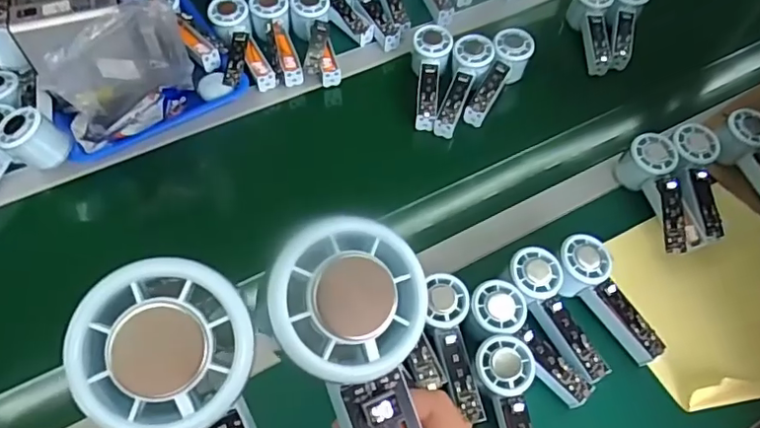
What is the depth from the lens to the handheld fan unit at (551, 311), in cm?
59.1
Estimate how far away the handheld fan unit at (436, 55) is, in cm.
78.1
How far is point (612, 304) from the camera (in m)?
0.587
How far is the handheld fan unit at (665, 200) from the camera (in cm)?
68.2
